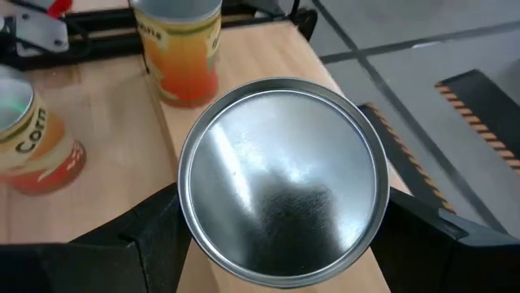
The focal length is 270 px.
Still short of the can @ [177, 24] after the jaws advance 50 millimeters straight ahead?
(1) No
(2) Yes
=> (2) Yes
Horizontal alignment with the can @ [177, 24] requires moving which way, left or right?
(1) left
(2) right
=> (1) left
